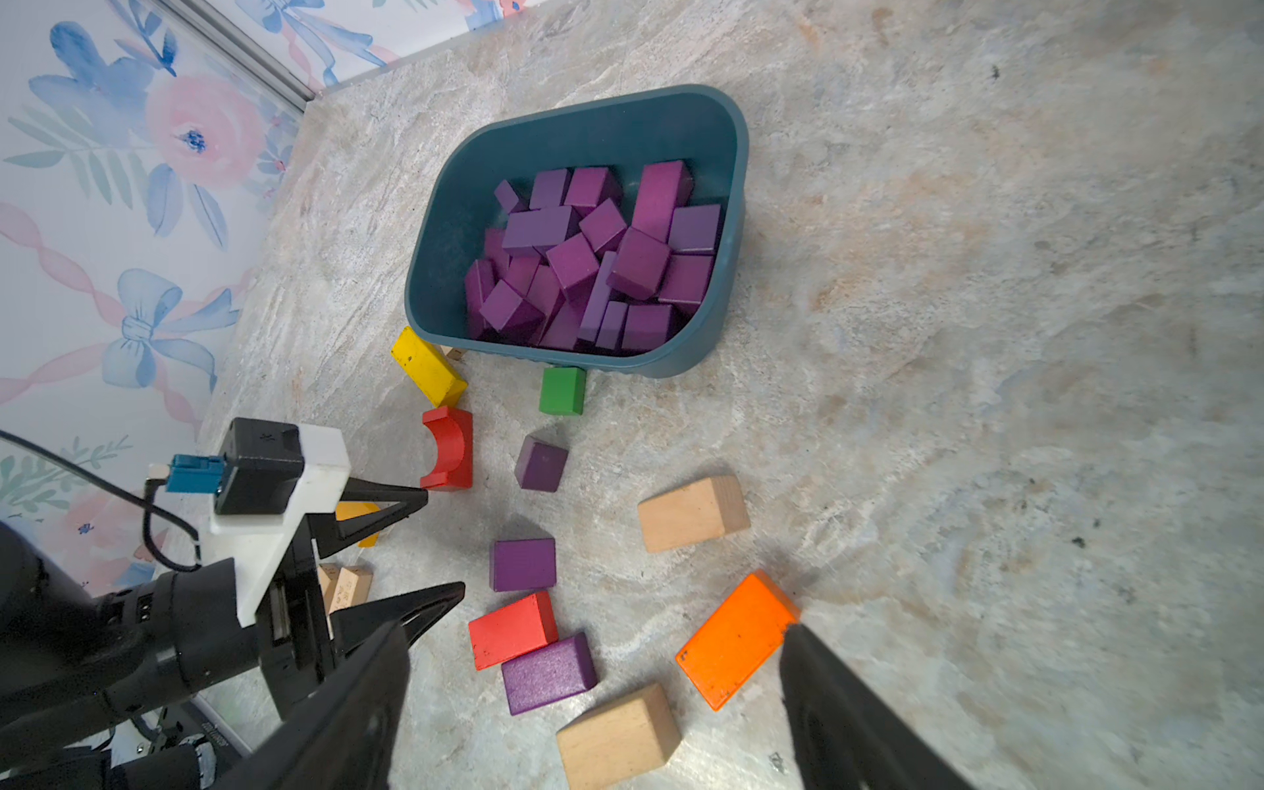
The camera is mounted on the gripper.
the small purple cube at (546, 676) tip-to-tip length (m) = 0.062
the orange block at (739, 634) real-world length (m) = 0.065
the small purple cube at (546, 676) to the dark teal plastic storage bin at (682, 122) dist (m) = 0.335
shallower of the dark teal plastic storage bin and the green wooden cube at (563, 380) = dark teal plastic storage bin
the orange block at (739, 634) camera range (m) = 0.229
